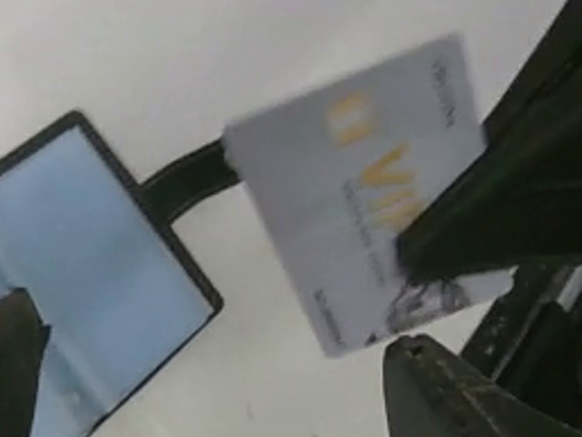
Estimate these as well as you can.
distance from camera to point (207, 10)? About 41.1 centimetres
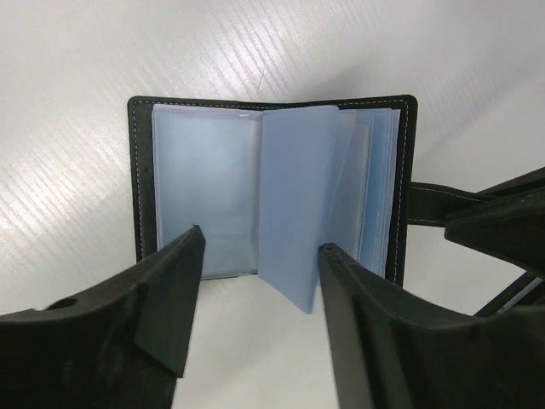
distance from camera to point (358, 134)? About 15.3 centimetres
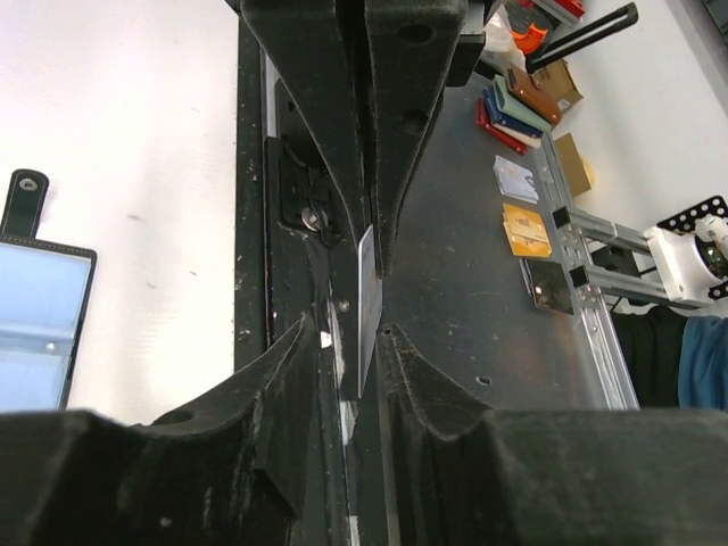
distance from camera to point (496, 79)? About 72.6 centimetres
